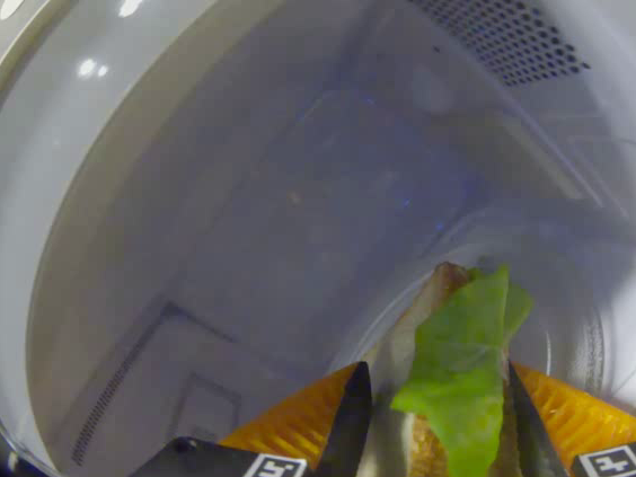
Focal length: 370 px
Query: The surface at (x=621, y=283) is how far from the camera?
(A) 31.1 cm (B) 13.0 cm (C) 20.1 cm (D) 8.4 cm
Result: (B) 13.0 cm
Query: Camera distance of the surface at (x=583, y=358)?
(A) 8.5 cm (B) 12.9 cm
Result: (B) 12.9 cm
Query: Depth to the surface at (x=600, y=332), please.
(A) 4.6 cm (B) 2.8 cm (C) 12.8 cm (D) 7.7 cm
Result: (C) 12.8 cm
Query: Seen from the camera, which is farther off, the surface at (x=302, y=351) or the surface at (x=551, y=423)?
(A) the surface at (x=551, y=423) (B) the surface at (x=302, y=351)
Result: (B) the surface at (x=302, y=351)
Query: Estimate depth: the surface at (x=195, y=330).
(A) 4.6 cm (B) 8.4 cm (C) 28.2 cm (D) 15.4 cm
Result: (C) 28.2 cm
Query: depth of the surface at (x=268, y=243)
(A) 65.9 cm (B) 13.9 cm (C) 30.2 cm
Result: (C) 30.2 cm
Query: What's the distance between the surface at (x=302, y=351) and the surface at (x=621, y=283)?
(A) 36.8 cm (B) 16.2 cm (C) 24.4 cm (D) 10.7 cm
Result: (C) 24.4 cm
